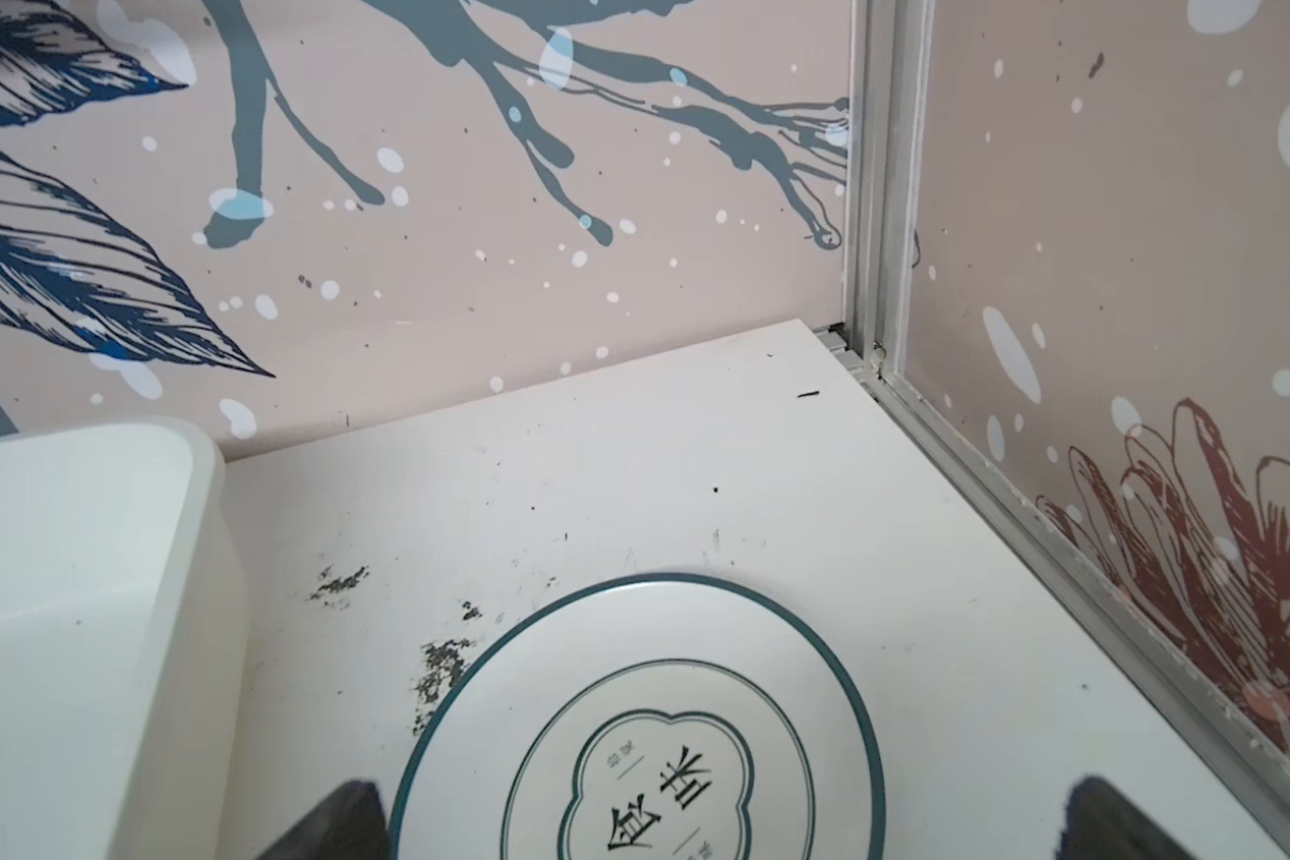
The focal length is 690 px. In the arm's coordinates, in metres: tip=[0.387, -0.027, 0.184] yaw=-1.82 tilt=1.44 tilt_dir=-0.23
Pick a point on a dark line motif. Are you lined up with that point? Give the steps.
Dark line motif: pixel (639, 813)
Where the gripper would land if lowered vertically: below the image
Offset right in the image ≈ -0.044 m
Offset up in the image ≈ 0.088 m
Image right, in the arm's axes = (cos(yaw), sin(yaw)) = (cos(-1.82), sin(-1.82)) = (-0.247, -0.969)
Image up, in the arm's axes = (-sin(yaw), cos(yaw)) = (0.969, -0.247)
Move = offset right × image right + offset up × image up = -0.044 × (-0.247, -0.969) + 0.088 × (0.969, -0.247) = (0.096, 0.021) m
Goal = tip + move = (0.387, -0.027) + (0.096, 0.021) = (0.483, -0.006) m
Distance to move = √(0.096² + 0.021²) = 0.098 m
Lined up (within 0.02 m)? 0.098 ≥ 0.02, so no
